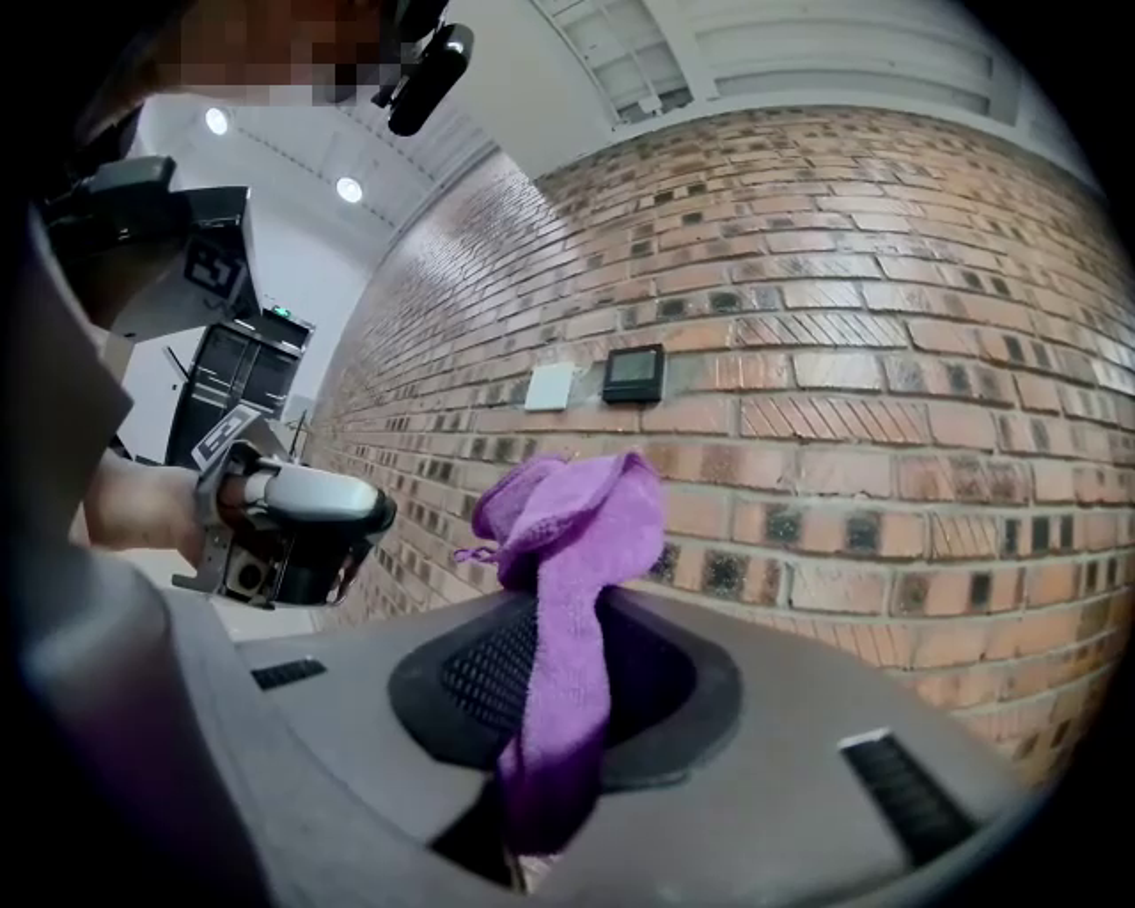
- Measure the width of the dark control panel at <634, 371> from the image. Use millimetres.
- 85 mm
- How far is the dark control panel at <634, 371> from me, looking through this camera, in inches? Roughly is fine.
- 15 in
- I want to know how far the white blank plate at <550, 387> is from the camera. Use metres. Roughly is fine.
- 0.47 m
